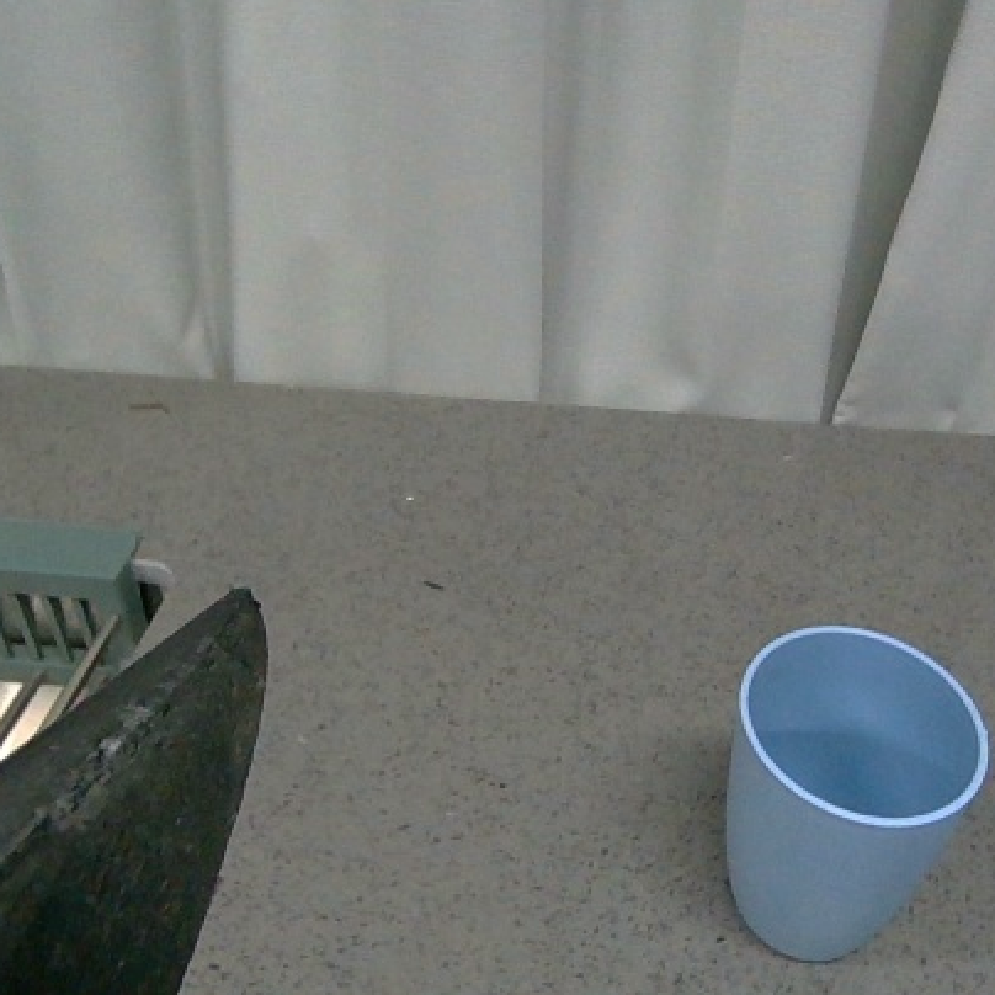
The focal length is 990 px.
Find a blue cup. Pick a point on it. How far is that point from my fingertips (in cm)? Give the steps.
Where the fingertips would meet: at (663, 653), depth: about 10.2 cm
Blue cup: at (860, 752), depth: about 36.3 cm
Ahead = object depth - fingertip depth = 36.3 - 10.2 = 26.1 cm
Right of the fingertips: about 9.6 cm
Down from the fingertips: about 9.2 cm
Total distance = sqrt(ahead^2 + right^2 + down^2) = sqrt(26.1^2 + 9.6^2 + 9.2^2) = 29.3 cm
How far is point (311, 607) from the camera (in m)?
0.481
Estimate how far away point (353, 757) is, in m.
0.408
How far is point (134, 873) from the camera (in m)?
0.075
